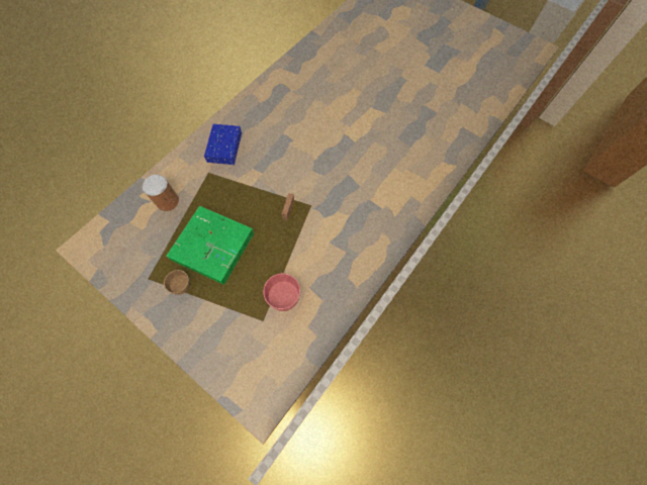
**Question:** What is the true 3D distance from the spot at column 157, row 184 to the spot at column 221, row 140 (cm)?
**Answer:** 27.8 centimeters

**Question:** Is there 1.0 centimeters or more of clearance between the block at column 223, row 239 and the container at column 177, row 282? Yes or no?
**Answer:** yes

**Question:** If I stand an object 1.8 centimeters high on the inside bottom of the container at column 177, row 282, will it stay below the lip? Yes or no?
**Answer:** yes

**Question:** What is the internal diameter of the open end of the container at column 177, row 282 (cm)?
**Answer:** 6.6 centimeters

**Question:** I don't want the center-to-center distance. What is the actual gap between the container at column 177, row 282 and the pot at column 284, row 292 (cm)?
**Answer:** 22.7 centimeters

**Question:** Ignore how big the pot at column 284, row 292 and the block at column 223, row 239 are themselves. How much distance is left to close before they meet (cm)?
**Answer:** 12.6 centimeters

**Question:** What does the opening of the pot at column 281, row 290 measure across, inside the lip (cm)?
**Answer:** 9.9 centimeters

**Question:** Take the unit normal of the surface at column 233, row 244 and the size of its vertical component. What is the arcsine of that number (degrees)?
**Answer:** 90 degrees

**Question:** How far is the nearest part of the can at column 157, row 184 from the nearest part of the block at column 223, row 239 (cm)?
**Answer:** 8.8 centimeters

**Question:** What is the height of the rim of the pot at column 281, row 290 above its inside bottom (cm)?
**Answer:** 5.4 centimeters

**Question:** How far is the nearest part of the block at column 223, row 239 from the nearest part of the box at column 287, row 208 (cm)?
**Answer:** 10.2 centimeters

